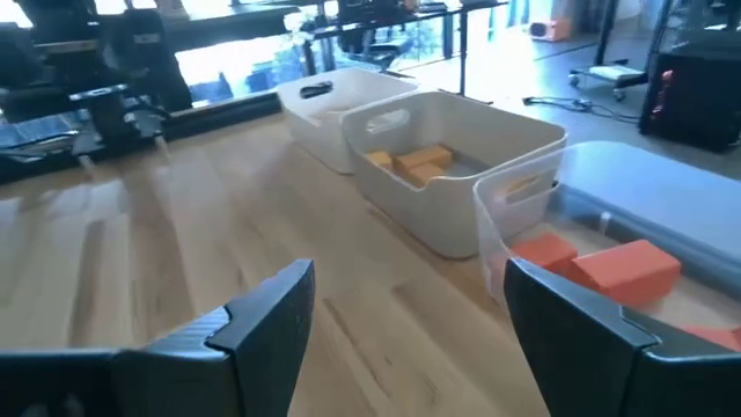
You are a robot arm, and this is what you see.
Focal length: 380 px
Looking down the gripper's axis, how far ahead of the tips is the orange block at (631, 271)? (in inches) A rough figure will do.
Looks like 4 in.
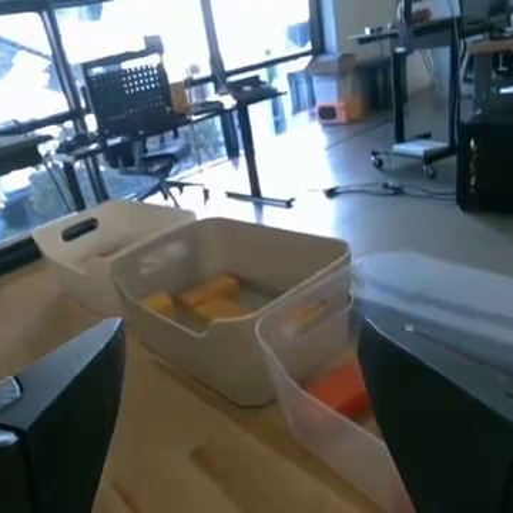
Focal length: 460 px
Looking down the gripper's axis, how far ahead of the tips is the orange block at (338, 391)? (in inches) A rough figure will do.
Looks like 6 in.
